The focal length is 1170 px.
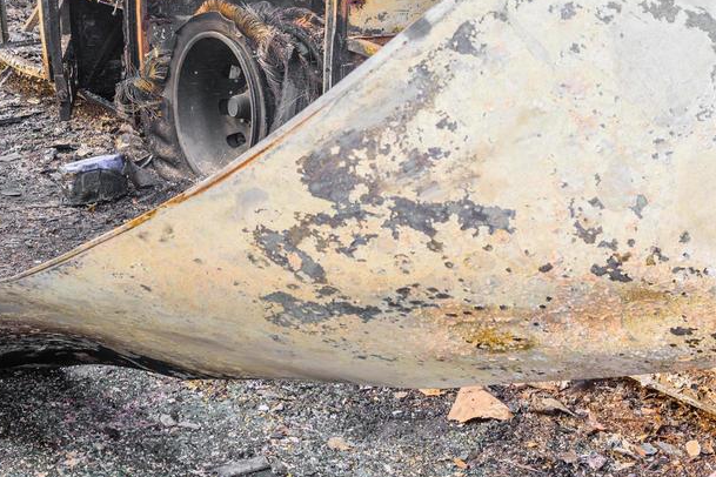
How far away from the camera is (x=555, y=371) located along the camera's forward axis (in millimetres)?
2492

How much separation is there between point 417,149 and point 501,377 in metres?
0.61

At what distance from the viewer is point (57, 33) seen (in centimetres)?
715

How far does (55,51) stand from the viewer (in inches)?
285

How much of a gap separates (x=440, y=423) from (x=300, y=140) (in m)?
1.99

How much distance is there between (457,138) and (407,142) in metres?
0.09

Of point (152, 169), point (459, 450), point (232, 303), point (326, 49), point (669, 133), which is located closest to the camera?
point (669, 133)

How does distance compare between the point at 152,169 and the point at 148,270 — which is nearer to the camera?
the point at 148,270

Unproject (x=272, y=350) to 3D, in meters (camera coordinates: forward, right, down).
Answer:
(2.66, -0.20, 0.25)

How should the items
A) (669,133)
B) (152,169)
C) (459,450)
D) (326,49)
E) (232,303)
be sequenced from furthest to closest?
1. (152,169)
2. (326,49)
3. (459,450)
4. (232,303)
5. (669,133)

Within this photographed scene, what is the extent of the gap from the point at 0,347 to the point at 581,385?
2015 mm

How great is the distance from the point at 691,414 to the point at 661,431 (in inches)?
5.8

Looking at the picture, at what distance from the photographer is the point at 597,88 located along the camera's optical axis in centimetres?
213

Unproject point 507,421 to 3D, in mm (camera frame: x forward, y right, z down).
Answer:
(4051, 490, 607)

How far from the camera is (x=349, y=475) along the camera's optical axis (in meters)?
3.70

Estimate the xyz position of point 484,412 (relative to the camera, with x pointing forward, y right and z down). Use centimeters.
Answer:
(406, 42, 58)

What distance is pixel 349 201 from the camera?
226cm

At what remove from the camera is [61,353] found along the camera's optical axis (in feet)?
11.1

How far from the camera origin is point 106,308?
2.83 meters

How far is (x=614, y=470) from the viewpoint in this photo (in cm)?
378

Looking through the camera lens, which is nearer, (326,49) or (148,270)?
(148,270)

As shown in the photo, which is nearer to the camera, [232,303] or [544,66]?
[544,66]

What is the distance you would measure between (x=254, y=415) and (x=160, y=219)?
1640 millimetres
